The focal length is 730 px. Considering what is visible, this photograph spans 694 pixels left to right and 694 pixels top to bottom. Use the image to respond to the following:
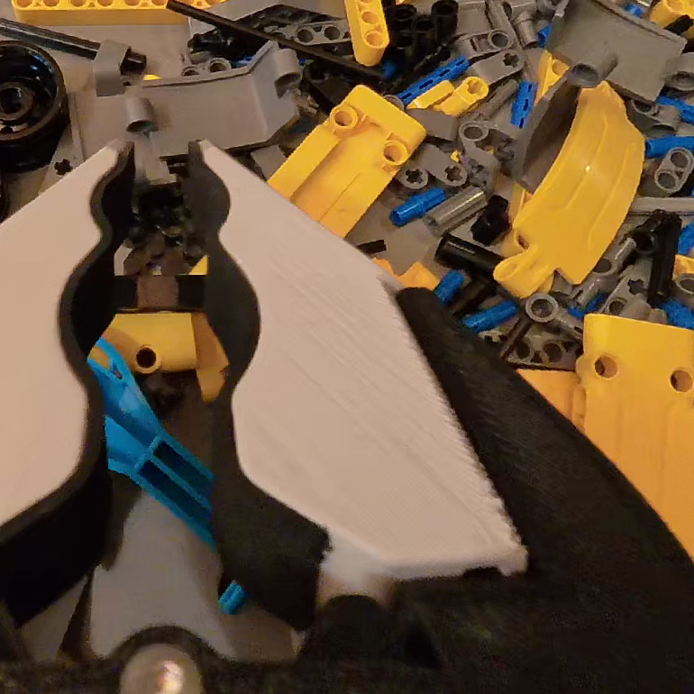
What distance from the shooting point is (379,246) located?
7.85 inches

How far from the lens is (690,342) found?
7.58 inches

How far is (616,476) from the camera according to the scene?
0.276ft

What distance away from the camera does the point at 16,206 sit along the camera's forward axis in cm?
17.8

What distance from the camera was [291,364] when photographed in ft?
0.285

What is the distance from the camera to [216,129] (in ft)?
0.606
